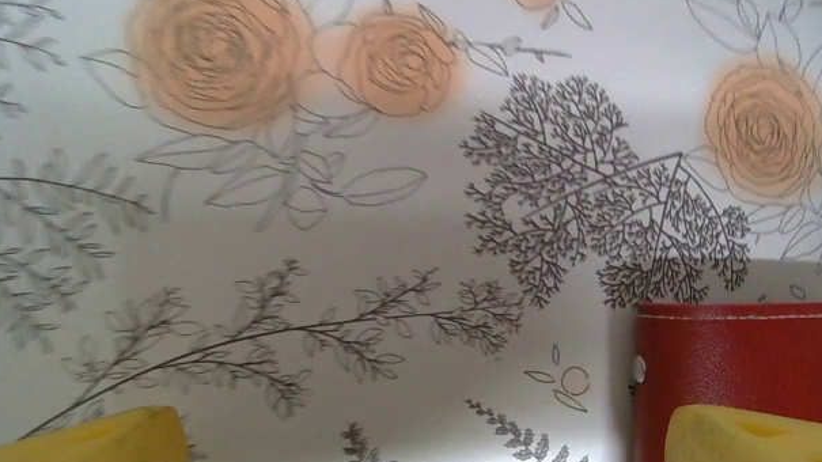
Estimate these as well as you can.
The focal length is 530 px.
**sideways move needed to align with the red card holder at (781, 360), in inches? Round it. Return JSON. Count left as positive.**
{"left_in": -3}

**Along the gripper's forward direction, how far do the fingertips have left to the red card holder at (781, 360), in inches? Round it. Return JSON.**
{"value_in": 1}

